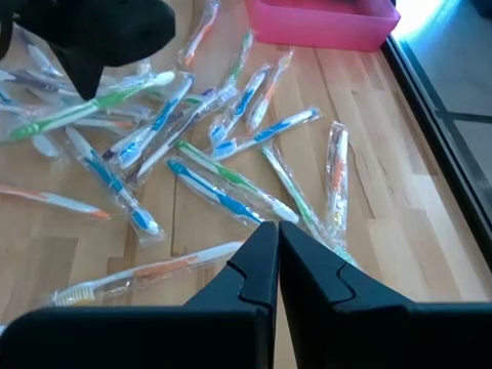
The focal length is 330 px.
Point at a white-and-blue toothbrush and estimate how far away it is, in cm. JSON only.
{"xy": [230, 148], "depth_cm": 40.1}
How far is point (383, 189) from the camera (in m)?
0.421
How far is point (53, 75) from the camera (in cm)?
41.7
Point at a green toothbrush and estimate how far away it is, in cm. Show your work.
Pixel: (77, 112)
Edges: (9, 138), (174, 74)
Span in the image = √((174 - 9)² + (138 - 74)²) = 177 px
True span ≈ 21.0 cm
Depth = focal length × true span / span in the image = 330 × 21.0 / 177 = 39.2 cm
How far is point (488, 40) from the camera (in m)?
2.658
